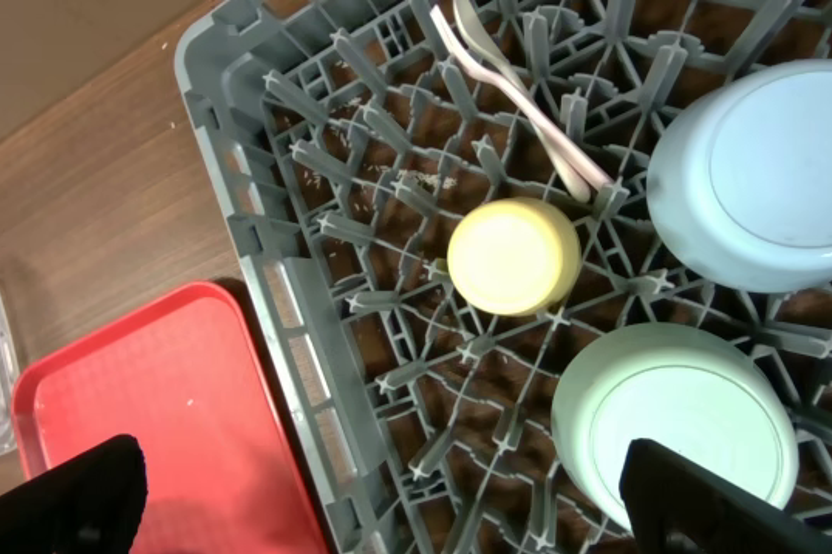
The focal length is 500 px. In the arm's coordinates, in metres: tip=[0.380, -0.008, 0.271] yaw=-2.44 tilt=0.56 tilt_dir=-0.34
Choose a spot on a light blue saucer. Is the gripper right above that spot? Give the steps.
Light blue saucer: at (775, 170)
Going straight down, the gripper lands at: (502, 347)
Offset right in the image ≈ 0.132 m
Offset up in the image ≈ 0.093 m
Image right, in the arm's axes = (cos(yaw), sin(yaw)) = (cos(-2.44), sin(-2.44)) = (-0.764, -0.645)
Image up, in the arm's axes = (-sin(yaw), cos(yaw)) = (0.645, -0.764)
Move = offset right · image right + offset up · image up = 0.132 · (-0.764, -0.645) + 0.093 · (0.645, -0.764) = (-0.041, -0.156) m
New position = tip + move = (0.380, -0.008) + (-0.041, -0.156) = (0.339, -0.164) m
Length of the move = √((-0.041)² + (-0.156)²) = 0.161 m
Lined up (within 0.02 m)? 0.161 ≥ 0.02, so no
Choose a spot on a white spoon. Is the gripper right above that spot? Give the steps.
White spoon: at (514, 85)
Going straight down, the gripper lands at: (502, 347)
Offset right in the image ≈ 0.013 m
Offset up in the image ≈ 0.159 m
Image right, in the arm's axes = (cos(yaw), sin(yaw)) = (cos(-2.44), sin(-2.44)) = (-0.764, -0.645)
Image up, in the arm's axes = (-sin(yaw), cos(yaw)) = (0.645, -0.764)
Move = offset right · image right + offset up · image up = 0.013 · (-0.764, -0.645) + 0.159 · (0.645, -0.764) = (0.093, -0.130) m
New position = tip + move = (0.380, -0.008) + (0.093, -0.130) = (0.473, -0.138) m
Length of the move = √(0.093² + (-0.130)²) = 0.160 m
Lined up (within 0.02 m)? 0.160 ≥ 0.02, so no
